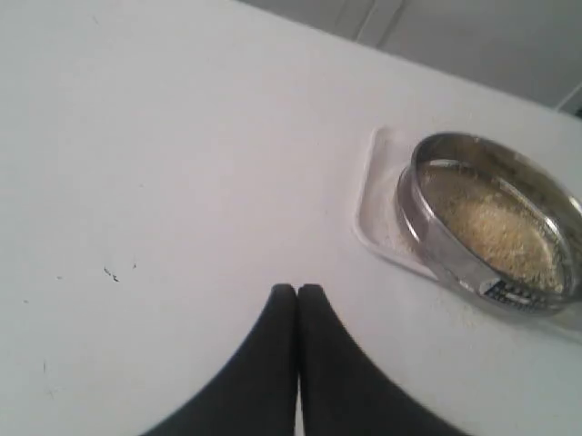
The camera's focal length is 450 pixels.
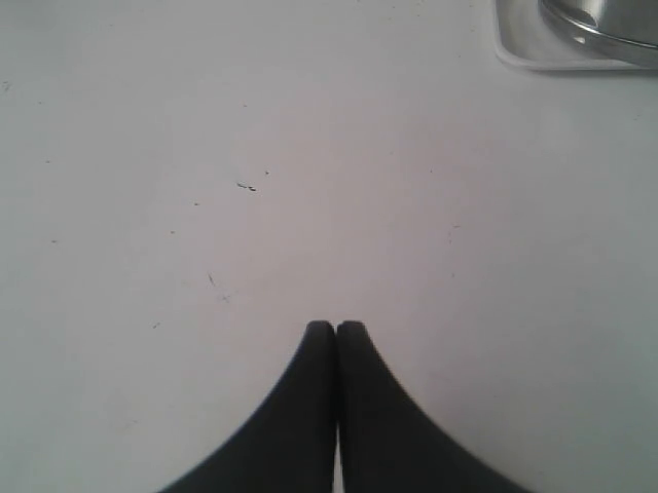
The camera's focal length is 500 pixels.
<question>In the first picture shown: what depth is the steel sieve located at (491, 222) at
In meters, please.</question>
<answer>0.455 m</answer>
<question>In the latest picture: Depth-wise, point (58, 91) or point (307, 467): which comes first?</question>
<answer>point (307, 467)</answer>
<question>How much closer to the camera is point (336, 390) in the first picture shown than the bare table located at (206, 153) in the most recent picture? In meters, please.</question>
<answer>0.269 m</answer>
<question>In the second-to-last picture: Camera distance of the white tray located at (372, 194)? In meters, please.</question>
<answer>0.462 m</answer>
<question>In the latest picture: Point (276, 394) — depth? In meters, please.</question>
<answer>0.084 m</answer>
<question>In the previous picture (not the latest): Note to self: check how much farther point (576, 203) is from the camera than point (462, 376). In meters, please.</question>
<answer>0.116 m</answer>
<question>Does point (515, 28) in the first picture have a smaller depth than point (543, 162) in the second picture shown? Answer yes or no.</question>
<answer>no</answer>
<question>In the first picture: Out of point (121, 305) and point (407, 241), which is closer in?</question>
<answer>point (121, 305)</answer>
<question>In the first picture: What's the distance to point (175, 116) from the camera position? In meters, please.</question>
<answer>0.438 m</answer>
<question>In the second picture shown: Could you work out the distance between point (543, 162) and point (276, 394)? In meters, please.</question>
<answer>0.270 m</answer>
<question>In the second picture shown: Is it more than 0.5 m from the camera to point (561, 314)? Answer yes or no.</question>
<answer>no</answer>
